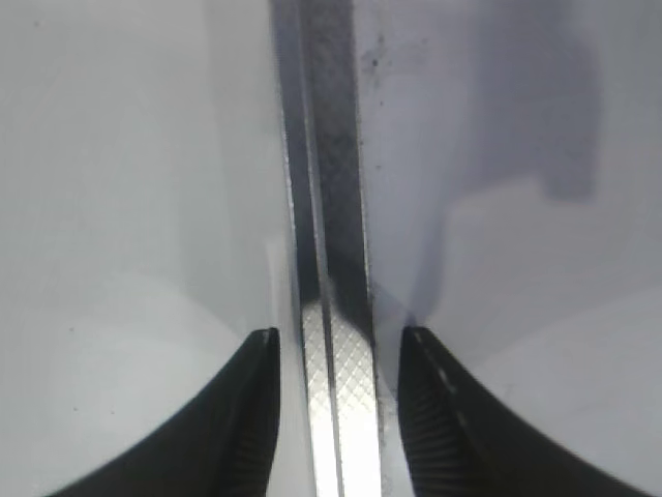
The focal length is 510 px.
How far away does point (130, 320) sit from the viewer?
11.3cm

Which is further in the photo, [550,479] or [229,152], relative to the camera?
[229,152]

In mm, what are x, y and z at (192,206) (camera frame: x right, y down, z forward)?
(-29, -5, 107)

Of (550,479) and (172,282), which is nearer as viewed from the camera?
(550,479)

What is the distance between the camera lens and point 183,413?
82 millimetres

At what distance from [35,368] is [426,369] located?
8.7 centimetres

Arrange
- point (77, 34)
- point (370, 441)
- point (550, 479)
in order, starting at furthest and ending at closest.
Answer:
1. point (370, 441)
2. point (77, 34)
3. point (550, 479)

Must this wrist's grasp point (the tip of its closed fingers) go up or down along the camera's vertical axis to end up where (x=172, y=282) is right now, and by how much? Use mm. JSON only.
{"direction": "up", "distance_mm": 21}

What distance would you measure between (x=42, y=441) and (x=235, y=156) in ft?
0.267

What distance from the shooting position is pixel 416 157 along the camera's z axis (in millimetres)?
105

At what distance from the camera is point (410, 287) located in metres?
0.111

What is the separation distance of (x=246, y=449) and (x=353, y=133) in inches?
2.41

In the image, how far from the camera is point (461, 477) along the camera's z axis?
7.1 cm

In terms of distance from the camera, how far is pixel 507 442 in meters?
0.073

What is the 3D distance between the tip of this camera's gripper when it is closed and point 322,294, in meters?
0.021

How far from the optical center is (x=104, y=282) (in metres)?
0.111

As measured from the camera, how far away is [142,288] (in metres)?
0.111

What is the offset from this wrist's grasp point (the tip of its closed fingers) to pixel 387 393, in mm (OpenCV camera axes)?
(11, 6, -2)

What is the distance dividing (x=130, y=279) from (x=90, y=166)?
0.99 inches

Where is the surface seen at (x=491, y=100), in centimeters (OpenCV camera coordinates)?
(3.3, -2.6, 10.4)

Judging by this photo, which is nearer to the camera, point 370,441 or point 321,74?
point 321,74

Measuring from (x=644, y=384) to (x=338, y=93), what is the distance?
0.098m

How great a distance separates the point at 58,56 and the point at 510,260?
0.101m

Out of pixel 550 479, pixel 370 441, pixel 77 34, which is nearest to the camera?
pixel 550 479

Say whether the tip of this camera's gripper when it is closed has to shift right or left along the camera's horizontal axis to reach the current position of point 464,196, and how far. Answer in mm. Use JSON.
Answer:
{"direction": "right", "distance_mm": 26}

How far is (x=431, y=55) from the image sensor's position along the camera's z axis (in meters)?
0.100

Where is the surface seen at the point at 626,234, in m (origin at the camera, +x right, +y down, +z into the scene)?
(0.064, 0.001, 0.111)
